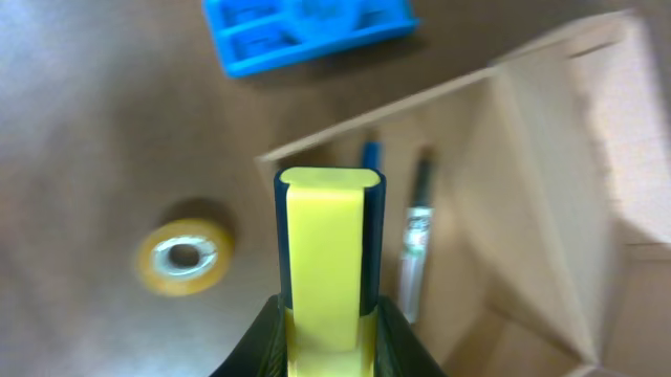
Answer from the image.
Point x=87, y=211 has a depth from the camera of 236 mm.
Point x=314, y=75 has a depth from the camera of 263 mm.
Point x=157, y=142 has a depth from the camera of 243 mm.
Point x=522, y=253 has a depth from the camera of 221 mm.
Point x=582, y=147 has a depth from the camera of 248 mm.
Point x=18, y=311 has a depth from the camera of 230 mm.
